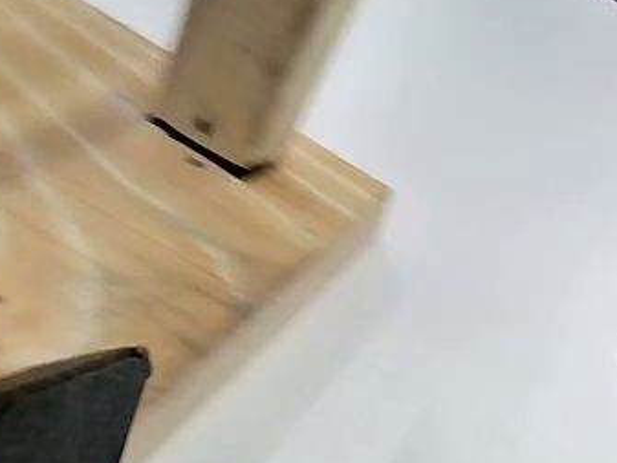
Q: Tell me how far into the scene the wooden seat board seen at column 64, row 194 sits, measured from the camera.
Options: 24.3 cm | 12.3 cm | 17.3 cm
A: 17.3 cm
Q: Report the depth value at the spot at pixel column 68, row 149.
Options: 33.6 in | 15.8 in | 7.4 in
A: 7.4 in
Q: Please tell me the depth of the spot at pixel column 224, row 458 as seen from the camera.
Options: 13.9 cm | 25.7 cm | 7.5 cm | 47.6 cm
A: 13.9 cm
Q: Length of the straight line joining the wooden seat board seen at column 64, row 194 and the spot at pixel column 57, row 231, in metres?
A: 0.014 m
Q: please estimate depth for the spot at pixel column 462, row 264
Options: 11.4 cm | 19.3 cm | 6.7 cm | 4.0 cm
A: 19.3 cm
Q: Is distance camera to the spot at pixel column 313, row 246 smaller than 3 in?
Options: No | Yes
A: No
